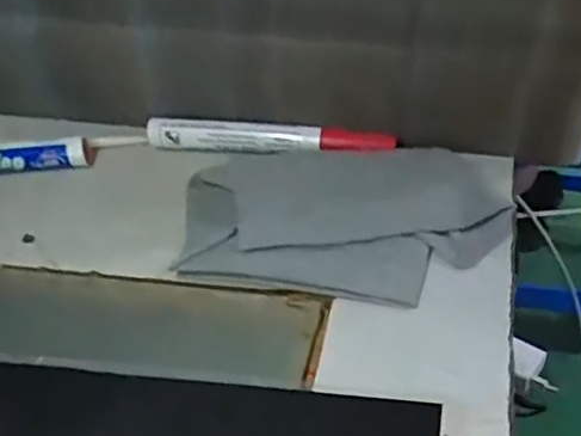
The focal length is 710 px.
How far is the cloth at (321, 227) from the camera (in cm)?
35.8
